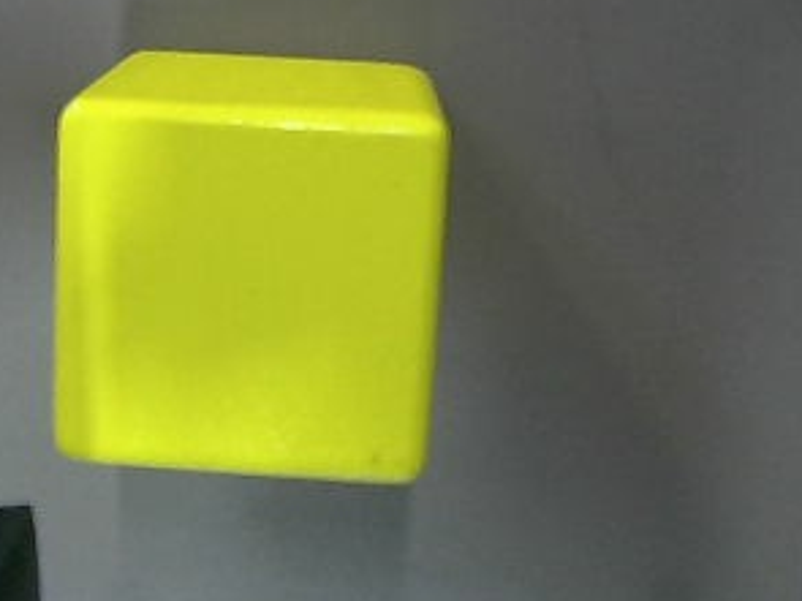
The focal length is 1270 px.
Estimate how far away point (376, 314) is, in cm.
16.6
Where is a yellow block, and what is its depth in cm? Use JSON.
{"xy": [251, 205], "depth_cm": 16.4}
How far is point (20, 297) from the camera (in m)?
0.22
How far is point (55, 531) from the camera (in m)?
0.23
